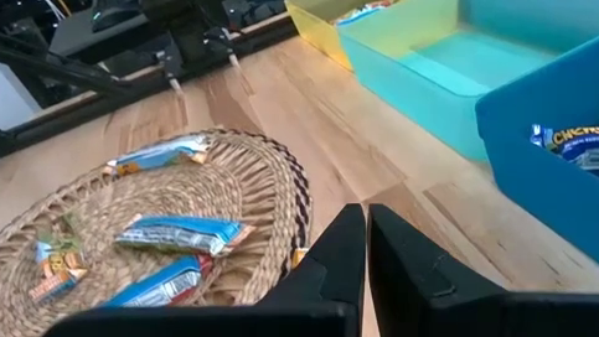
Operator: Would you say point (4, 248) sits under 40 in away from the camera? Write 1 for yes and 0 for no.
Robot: 1
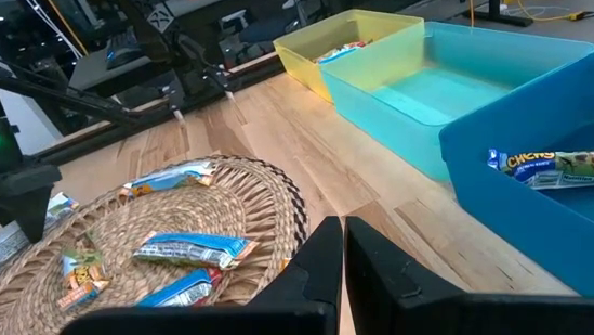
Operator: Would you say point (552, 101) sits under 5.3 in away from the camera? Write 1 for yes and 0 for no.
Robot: 0
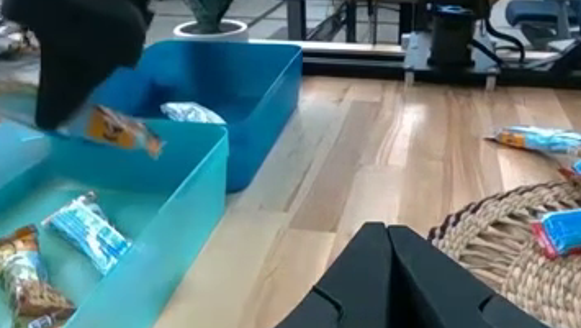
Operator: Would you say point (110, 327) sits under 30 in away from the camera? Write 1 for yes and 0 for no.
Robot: 1
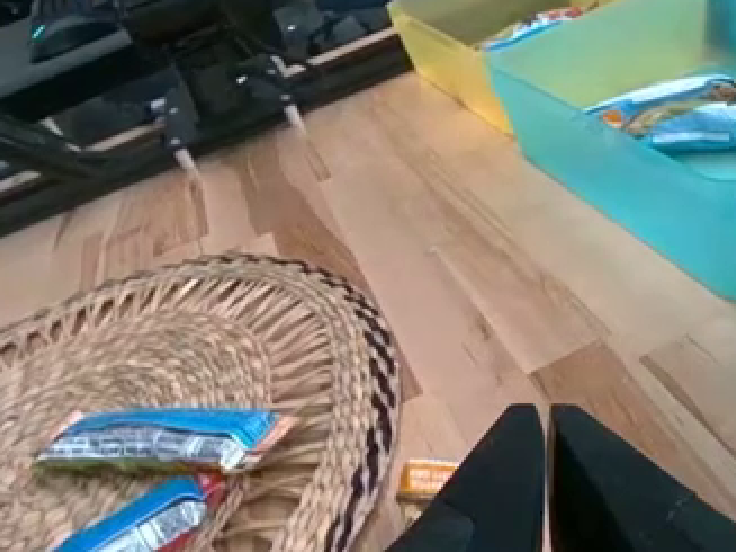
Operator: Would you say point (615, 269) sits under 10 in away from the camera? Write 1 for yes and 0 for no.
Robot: 0
